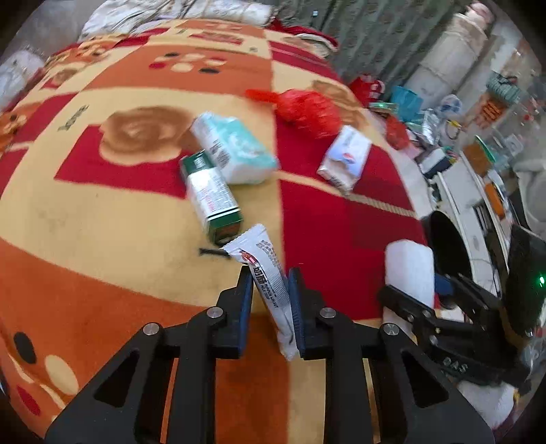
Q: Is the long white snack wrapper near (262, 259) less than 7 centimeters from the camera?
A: nope
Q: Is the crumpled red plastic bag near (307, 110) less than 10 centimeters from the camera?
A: nope
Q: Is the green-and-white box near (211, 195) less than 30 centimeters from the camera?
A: yep
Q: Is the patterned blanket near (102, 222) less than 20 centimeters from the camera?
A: yep
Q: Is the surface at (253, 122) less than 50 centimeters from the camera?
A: yep
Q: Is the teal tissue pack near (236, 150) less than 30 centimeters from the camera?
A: yep
